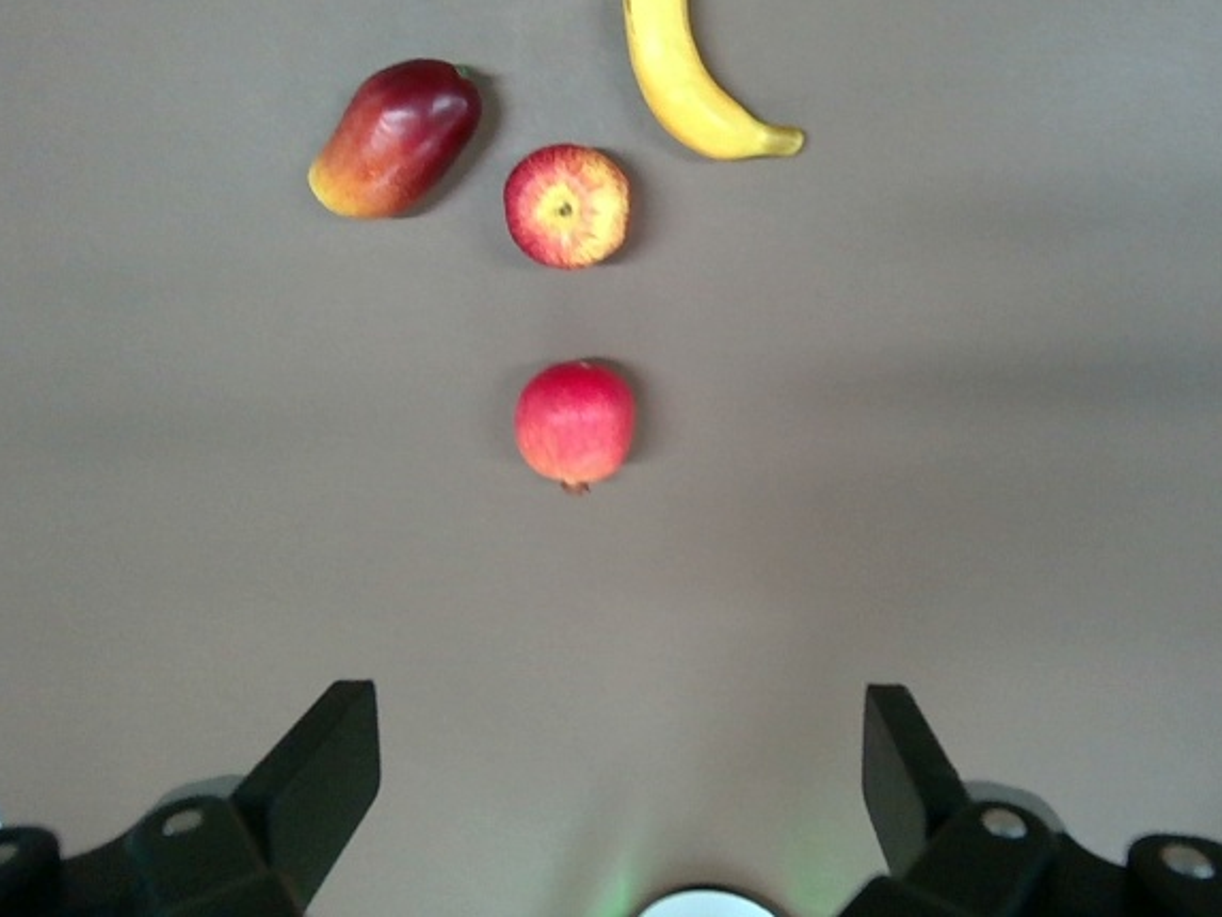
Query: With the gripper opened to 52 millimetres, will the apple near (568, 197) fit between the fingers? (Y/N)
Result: N
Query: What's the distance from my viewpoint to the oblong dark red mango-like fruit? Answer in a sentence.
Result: The oblong dark red mango-like fruit is at a depth of 479 millimetres.
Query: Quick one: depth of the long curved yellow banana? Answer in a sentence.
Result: The distance between the lens and the long curved yellow banana is 478 millimetres.
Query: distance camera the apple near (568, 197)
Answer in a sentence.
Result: The camera's distance to the apple near (568, 197) comes out to 475 millimetres.
